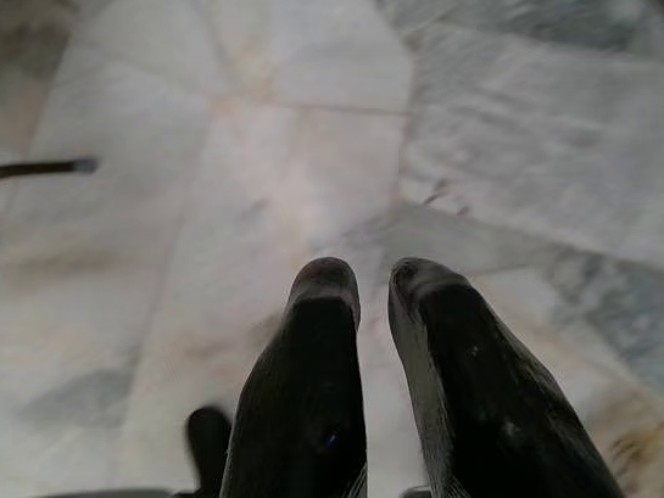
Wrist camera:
Question: What's the length of the vector from the surface at <247, 285> to the surface at <42, 313> (meters)?
Answer: 0.357 metres.

Question: What's the range from the camera to the surface at <247, 285> (meters)?
Answer: 0.723 metres.

Question: At what distance from the camera does the surface at <42, 313> appear (meters)?
Answer: 0.785 metres.

Question: Which one is farther, camera-wise: the surface at <254, 305> or the surface at <60, 33>?
Answer: The surface at <60, 33>.

Question: Camera-to-surface at <133, 56> range (meters)?
Answer: 0.872 metres.

Question: What's the camera depth reading for the surface at <557, 325> (meters)?
Answer: 0.643 metres.

